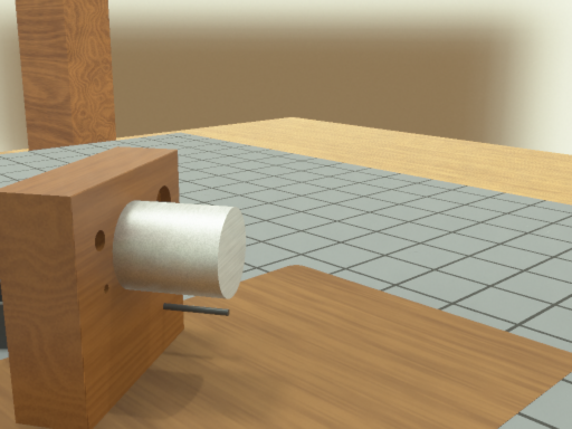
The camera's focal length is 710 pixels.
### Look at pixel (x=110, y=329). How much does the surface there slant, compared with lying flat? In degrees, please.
around 90 deg

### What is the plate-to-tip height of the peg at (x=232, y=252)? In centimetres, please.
around 6 cm

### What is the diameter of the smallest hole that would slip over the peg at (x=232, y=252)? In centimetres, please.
around 5 cm

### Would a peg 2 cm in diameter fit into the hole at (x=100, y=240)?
no

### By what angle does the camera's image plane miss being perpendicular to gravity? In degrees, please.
around 75 deg

